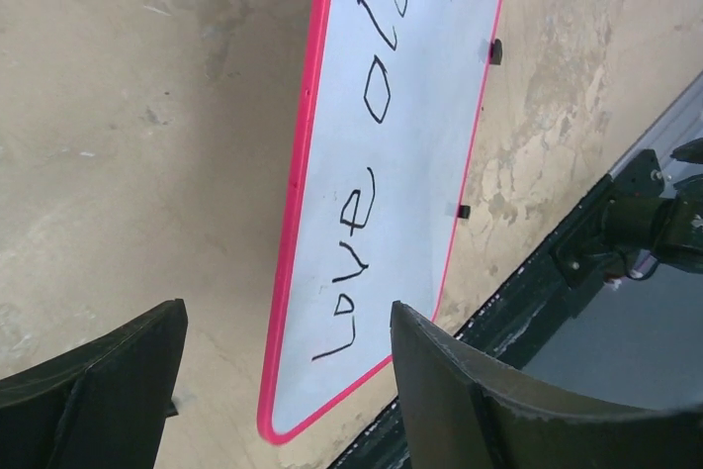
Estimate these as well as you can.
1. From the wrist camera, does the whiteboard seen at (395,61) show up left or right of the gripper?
Right
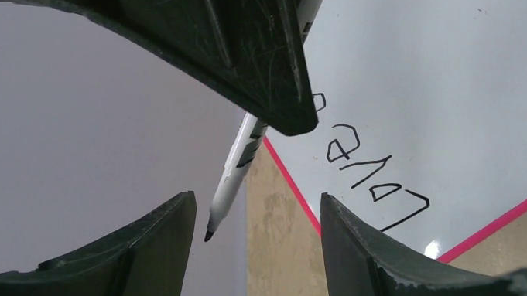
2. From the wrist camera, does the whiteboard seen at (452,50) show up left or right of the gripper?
Right
